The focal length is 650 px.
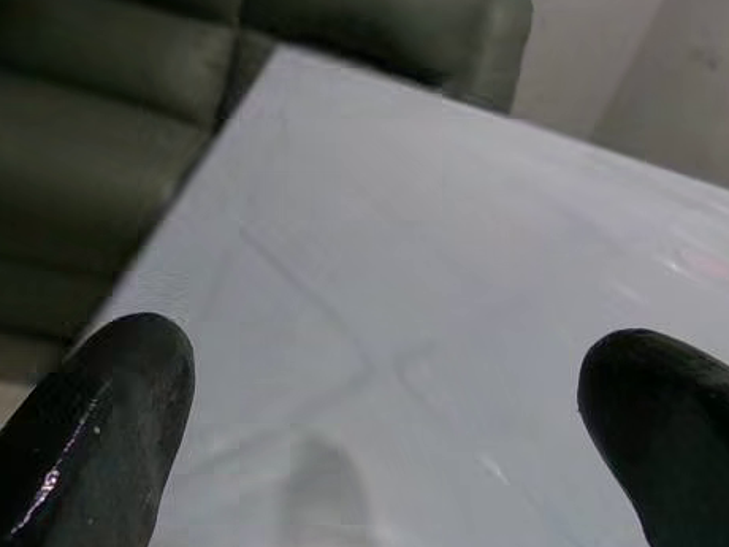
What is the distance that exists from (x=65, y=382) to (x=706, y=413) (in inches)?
2.88

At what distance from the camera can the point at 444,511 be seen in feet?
0.591

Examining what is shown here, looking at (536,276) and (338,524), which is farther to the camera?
(536,276)

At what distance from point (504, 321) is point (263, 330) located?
0.128 meters

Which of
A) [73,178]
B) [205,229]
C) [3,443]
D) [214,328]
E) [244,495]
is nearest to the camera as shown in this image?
[3,443]

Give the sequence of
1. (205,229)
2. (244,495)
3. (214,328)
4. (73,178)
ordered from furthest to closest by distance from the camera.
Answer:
(73,178), (205,229), (214,328), (244,495)

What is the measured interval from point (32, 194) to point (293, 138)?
2.165 feet

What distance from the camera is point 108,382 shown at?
7.2 centimetres

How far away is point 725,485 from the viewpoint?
0.230 ft

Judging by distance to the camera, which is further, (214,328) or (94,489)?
(214,328)

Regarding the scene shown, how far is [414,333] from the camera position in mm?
267

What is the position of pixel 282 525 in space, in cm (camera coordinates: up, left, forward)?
(-6.3, 2.0, 15.7)

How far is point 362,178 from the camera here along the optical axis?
43.8 cm

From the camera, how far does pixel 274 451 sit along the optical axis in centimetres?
17.9

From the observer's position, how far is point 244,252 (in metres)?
0.281

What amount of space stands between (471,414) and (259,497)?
0.093m

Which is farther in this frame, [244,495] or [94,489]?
[244,495]

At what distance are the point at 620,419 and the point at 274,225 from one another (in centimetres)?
24.5

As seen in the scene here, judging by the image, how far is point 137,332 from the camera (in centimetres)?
8.9

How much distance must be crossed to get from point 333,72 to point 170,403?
2.151 ft

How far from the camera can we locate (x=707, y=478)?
0.240ft

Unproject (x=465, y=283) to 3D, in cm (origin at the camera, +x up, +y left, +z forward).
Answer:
(-0.5, -5.2, 33.4)

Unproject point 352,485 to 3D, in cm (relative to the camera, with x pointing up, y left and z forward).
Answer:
(-5.9, 0.3, 17.7)
